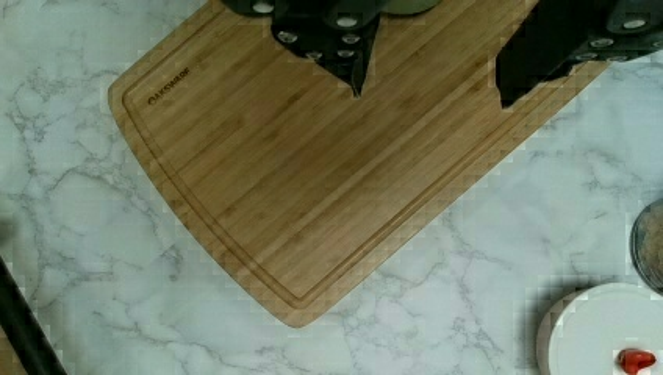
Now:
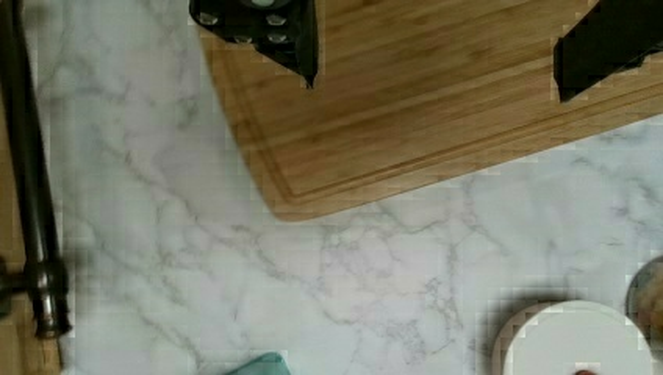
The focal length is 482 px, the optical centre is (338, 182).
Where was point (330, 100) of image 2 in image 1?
[296, 199]
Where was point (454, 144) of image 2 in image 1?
[420, 190]
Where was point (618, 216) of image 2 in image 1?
[591, 189]
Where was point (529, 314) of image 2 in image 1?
[554, 314]
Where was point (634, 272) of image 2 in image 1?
[629, 233]
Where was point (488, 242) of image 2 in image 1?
[490, 263]
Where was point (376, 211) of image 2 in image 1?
[378, 279]
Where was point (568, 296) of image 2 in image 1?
[581, 283]
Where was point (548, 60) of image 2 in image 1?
[468, 83]
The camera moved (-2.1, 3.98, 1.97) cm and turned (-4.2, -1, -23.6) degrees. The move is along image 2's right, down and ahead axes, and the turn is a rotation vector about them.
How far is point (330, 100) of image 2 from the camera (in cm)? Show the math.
In image 1: (296, 199)
Lens distortion: small
Corrected for the turn = (296, 199) rotated by (4.2, 1, 23.6) degrees = (308, 148)
Shift in y = 148 - 100 = 48 px
Pixels from centre = 148 - 182 = -34 px
Depth = (focal length × move down - pixels from centre × move ahead) / shift = (482 × 3.98 - (-34) × 1.97) / 48 = (1918.36 - (-66.98)) / 48 = 1985.34 / 48 = 41.4 cm
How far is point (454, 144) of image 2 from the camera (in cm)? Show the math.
In image 1: (420, 190)
Lens distortion: small
Corrected for the turn = (420, 190) rotated by (4.2, 1, 23.6) degrees = (425, 190)
Shift in y = 190 - 144 = 46 px
Pixels from centre = 190 - 182 = 8 px
Depth = (focal length × move down - pixels from centre × move ahead) / shift = (482 × 3.98 - 8 × 1.97) / 46 = (1918.36 - 15.76) / 46 = 1902.6 / 46 = 41.4 cm
